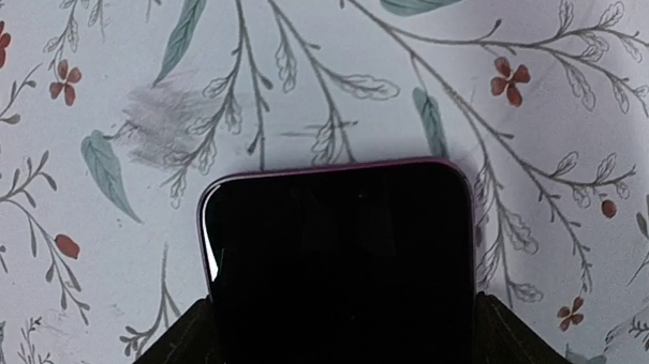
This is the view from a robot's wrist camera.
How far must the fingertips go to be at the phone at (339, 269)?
Around 1.8 cm
